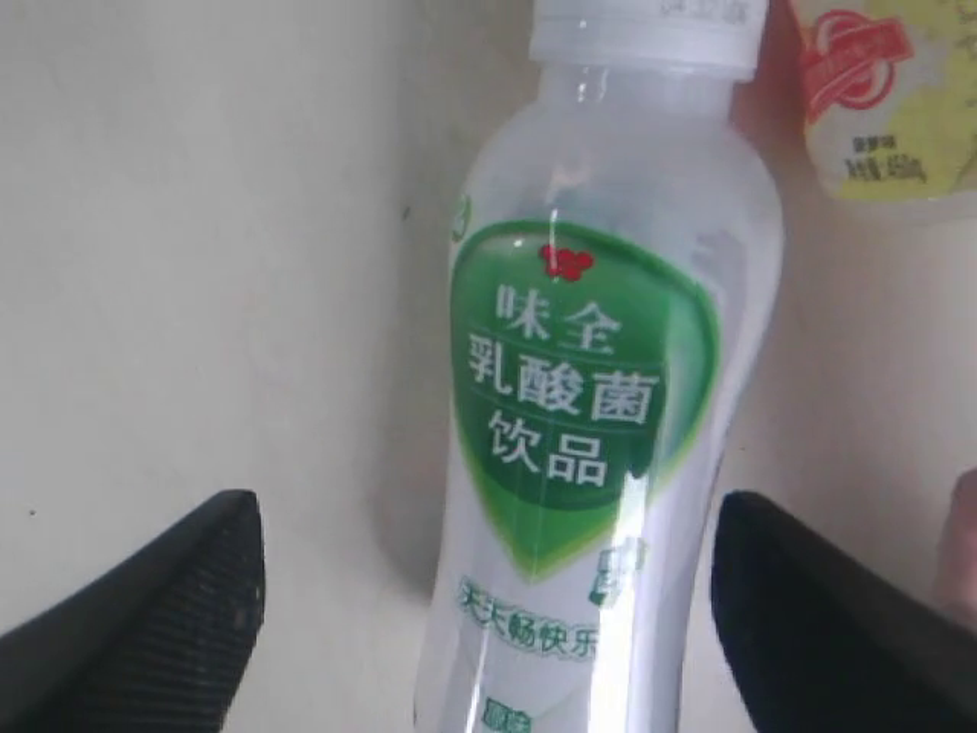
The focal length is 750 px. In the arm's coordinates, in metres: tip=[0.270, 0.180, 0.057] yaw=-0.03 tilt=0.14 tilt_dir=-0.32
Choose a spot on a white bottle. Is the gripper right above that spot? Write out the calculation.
White bottle: at (588, 397)
Going straight down, the gripper lands at: (462, 445)
Offset right in the image ≈ 0.019 m
Offset up in the image ≈ 0.018 m
Image right, in the arm's axes = (cos(yaw), sin(yaw)) = (cos(-0.03), sin(-0.03)) = (1.000, -0.030)
Image up, in the arm's axes = (-sin(yaw), cos(yaw)) = (0.030, 1.000)
Move = offset right × image right + offset up × image up = 0.019 × (1.000, -0.030) + 0.018 × (0.030, 1.000) = (0.020, 0.017) m
Goal = tip + move = (0.270, 0.180) + (0.020, 0.017) = (0.290, 0.197) m
Length of the move = √(0.020² + 0.017²) = 0.026 m
Lined up (within 0.02 m)? 0.026 ≥ 0.02, so no
